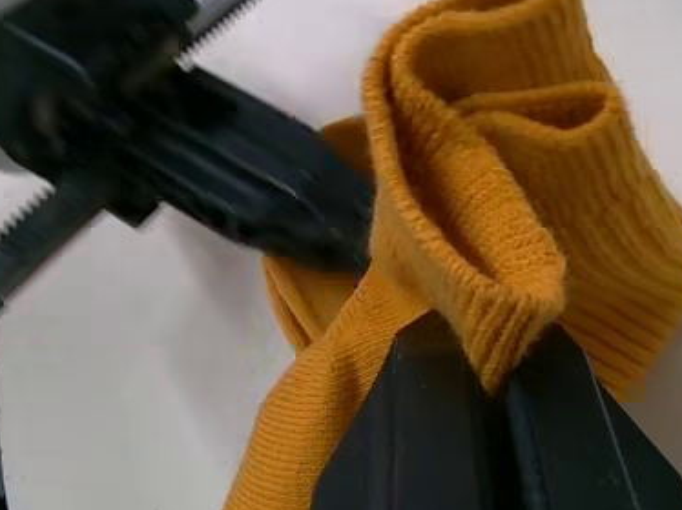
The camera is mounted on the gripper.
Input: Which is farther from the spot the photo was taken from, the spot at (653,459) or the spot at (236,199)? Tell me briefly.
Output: Probably the spot at (236,199).
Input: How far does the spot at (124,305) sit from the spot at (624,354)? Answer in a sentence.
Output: It's about 17.6 cm.
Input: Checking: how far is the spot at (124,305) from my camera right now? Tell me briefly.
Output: Somewhere near 25.1 cm.
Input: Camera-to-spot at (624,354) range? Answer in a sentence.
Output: That's 12.7 cm.
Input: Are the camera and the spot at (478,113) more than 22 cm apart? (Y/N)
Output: N
